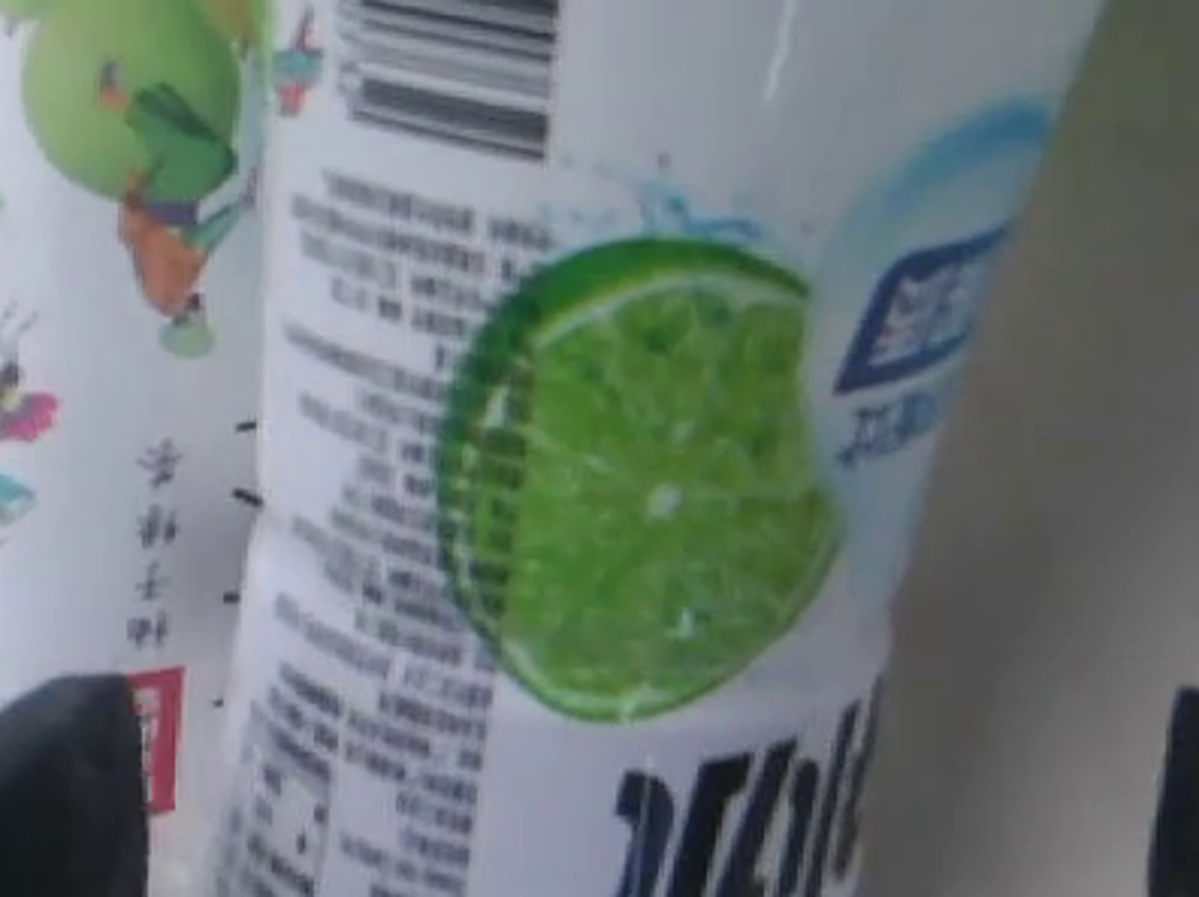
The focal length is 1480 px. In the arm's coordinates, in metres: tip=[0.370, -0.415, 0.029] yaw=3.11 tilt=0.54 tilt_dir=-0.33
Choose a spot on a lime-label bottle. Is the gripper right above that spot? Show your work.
Lime-label bottle: pixel (662, 490)
Going straight down, the gripper lands at: (673, 791)
Gap right in the image ≈ 0.004 m
Gap up in the image ≈ 0.027 m
Image right, in the arm's axes = (cos(yaw), sin(yaw)) = (cos(3.11), sin(3.11)) = (-1.000, 0.032)
Image up, in the arm's axes = (-sin(yaw), cos(yaw)) = (-0.032, -1.000)
Move = gap right · image right + gap up · image up = 0.004 · (-1.000, 0.032) + 0.027 · (-0.032, -1.000) = (-0.005, -0.027) m
Target = tip + move = (0.370, -0.415) + (-0.005, -0.027) = (0.365, -0.442) m
Distance to move = √((-0.005)² + (-0.027)²) = 0.027 m
Lined up (within 0.02 m)? 0.027 ≥ 0.02, so no
